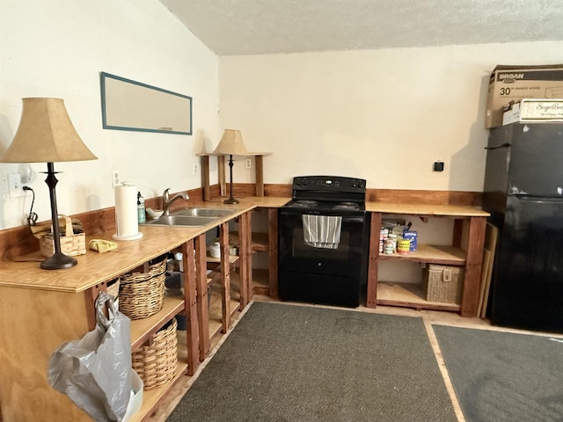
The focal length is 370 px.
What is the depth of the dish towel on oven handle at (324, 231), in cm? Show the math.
Endpoints: (302, 231), (341, 231)
Actual size ≈ 31.4 cm
Size in the image = 341 − 302 = 39 px
Distance from the camera = focal length × actual size ÷ size in the image = 370 × 31.4 ÷ 39 = 297.9 cm
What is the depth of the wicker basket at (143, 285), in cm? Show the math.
Endpoints: (165, 256), (131, 319)
Actual size ≈ 34.2 cm
Size in the image = √((165 − 131)² + (319 − 256)²) = 72 px
Distance from the camera = focal length × actual size ÷ size in the image = 370 × 34.2 ÷ 72 = 175.8 cm
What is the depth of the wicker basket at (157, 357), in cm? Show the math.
Endpoints: (170, 320), (169, 382)
Actual size ≈ 30.7 cm
Size in the image = √((170 − 169)² + (382 − 320)²) = 62 px
Distance from the camera = focal length × actual size ÷ size in the image = 370 × 30.7 ÷ 62 = 183.2 cm
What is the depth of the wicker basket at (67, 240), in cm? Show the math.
Endpoints: (38, 238), (85, 238)
Actual size ≈ 20.4 cm
Size in the image = 85 − 38 = 47 px
Distance from the camera = focal length × actual size ÷ size in the image = 370 × 20.4 ÷ 47 = 160.6 cm
